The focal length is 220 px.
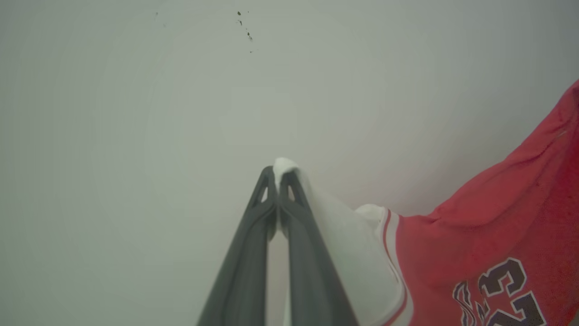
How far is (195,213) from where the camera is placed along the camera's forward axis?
10.97 inches

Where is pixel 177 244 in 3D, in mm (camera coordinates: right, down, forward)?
(-143, 113, 280)

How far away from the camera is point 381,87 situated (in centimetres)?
29.1

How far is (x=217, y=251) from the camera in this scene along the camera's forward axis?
0.944 feet

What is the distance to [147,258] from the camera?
0.28m

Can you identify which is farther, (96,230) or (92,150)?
(92,150)

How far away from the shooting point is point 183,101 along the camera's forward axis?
31.0cm

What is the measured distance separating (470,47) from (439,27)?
0.06 metres

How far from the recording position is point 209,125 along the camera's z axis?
0.28 metres

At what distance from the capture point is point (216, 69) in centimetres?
31.9

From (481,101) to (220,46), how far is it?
40.4 centimetres

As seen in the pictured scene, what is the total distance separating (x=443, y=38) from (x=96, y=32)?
48.4 centimetres

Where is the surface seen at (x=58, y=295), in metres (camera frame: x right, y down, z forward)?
(-0.303, 0.183, 0.266)

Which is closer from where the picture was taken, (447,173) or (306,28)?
(306,28)

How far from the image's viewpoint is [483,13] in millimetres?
300

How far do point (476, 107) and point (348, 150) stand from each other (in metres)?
0.23

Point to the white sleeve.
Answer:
(344, 245)

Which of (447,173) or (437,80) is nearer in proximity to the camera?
(437,80)
